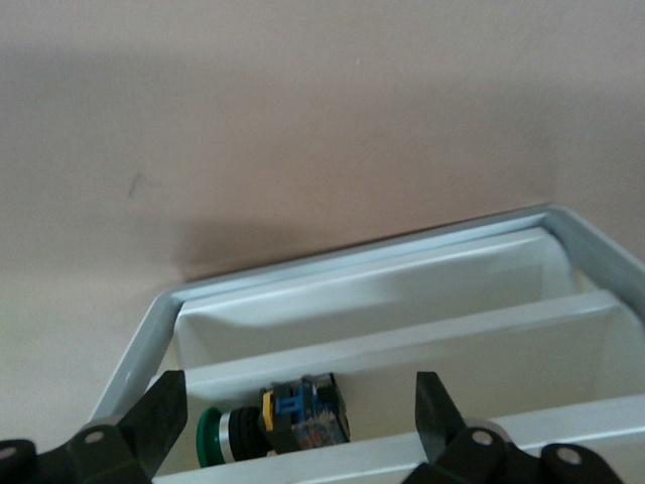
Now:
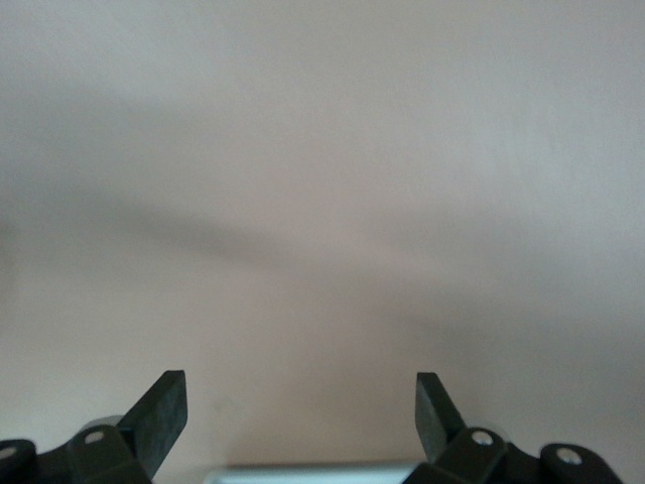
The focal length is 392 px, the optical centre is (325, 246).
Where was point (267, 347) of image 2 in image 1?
[165, 65]
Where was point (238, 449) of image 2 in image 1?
[190, 254]
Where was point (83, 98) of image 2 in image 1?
out of view
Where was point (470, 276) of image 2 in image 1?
out of view
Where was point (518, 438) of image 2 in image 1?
[618, 156]
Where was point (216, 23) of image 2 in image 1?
out of view
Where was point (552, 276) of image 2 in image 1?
out of view
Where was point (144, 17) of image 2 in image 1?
out of view
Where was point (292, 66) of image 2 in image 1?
out of view
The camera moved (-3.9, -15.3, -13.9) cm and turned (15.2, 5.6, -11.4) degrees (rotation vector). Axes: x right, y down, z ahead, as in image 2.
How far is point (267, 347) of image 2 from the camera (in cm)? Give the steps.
Match in image 1: (165, 65)
Lens distortion: small
Corrected for the turn = (165, 65) rotated by (-15.2, -5.6, 11.4) degrees = (163, 145)
Disparity in y = 145 − 347 = -202 px
Pixels from centre = 145 − 246 = -101 px
Depth = (focal length × move down − pixels from centre × move ahead) ÷ disparity = (392 × (-15.3) − (-101) × (-13.9)) ÷ (-202) = (-5997.6 − 1403.9) ÷ (-202) = -7401.5 ÷ (-202) = 36.6 cm
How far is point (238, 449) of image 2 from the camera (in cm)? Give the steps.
Match in image 1: (190, 254)
Lens distortion: small
Corrected for the turn = (190, 254) rotated by (-15.2, -5.6, 11.4) degrees = (131, 329)
Disparity in y = 329 − 449 = -120 px
Pixels from centre = 329 − 246 = 83 px
Depth = (focal length × move down − pixels from centre × move ahead) ÷ disparity = (392 × (-15.3) − 83 × (-13.9)) ÷ (-120) = (-5997.6 − (-1153.7)) ÷ (-120) = -4843.9 ÷ (-120) = 40.4 cm
